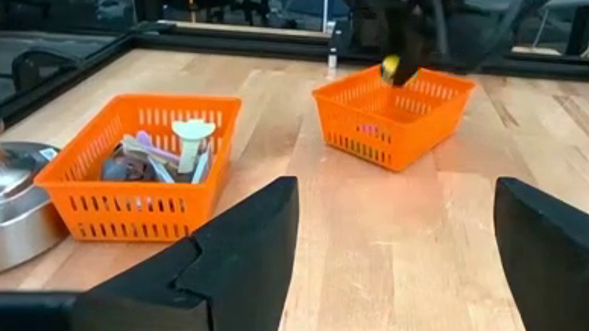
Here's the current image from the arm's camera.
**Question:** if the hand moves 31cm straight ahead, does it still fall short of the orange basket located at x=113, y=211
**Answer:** Nope

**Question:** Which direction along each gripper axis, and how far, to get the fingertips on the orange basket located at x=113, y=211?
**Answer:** 17.0cm to the left, 12.0cm down, 19.1cm forward

